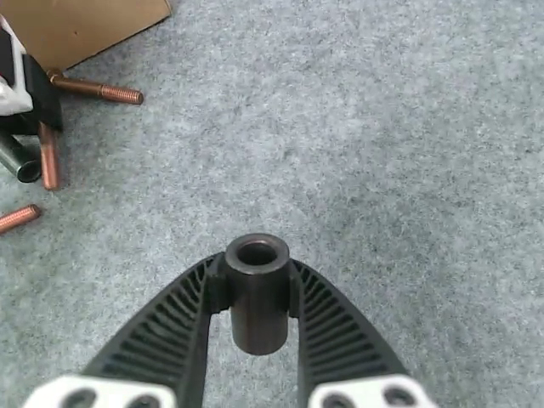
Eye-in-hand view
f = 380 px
The range from the camera to the dark sleeve at (257,293) is 11.7 cm.
The spot at pixel (110,86) lies at roughly 27.4 cm from the camera.
The range from the camera to the spot at pixel (197,393) is 8.6 cm.
The camera sees the spot at pixel (296,216) at a depth of 23.7 cm.
The spot at pixel (344,311) and the spot at pixel (21,40) differ in depth, and the closer of them is the spot at pixel (344,311).
